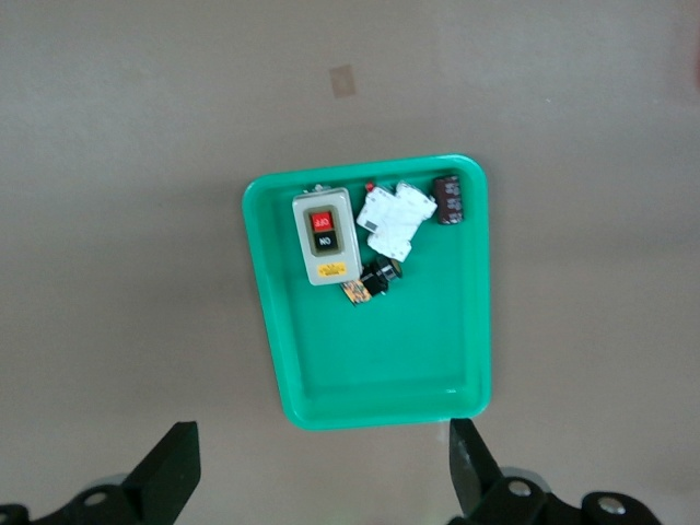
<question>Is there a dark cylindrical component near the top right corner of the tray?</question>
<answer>Yes, a dark cylindrical component lies near the tray's top right corner.</answer>
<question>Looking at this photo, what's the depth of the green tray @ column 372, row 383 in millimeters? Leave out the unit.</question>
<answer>558</answer>
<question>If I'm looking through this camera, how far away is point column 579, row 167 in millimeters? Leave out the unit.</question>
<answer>460</answer>
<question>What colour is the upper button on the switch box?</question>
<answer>The upper button is red.</answer>
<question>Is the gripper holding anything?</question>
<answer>No, the gripper's jaws are open and nothing is held between them.</answer>
